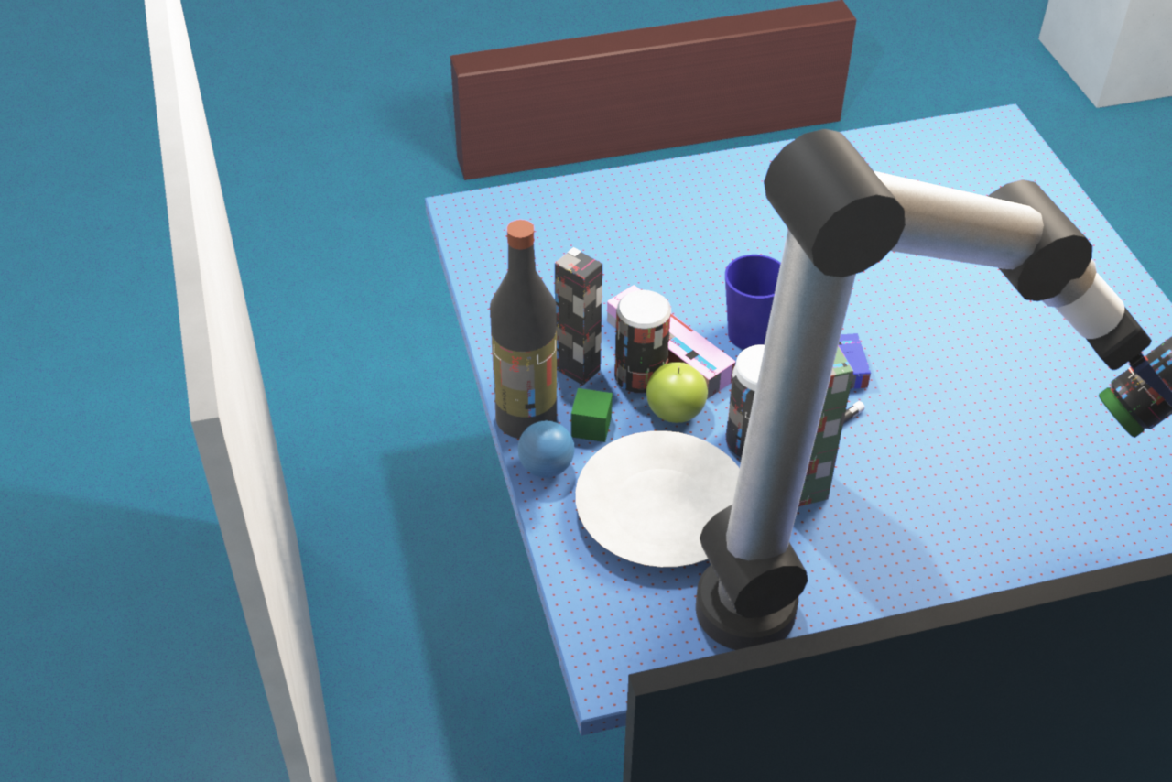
Q1. What's the length of the vector from the ball at [546, 449] to the block at [591, 415]?
1) 0.09 metres
2) 0.36 metres
3) 0.18 metres
4) 0.04 metres
A1. 1)

Q2. What is the depth value of the cup at [747, 308]?
1) 2.89 metres
2) 1.84 metres
A2. 2)

Q3. How far are the jar at [1139, 396] and the cup at [747, 308] from each other?
1) 0.20 metres
2) 0.48 metres
3) 0.31 metres
4) 0.13 metres
A3. 2)

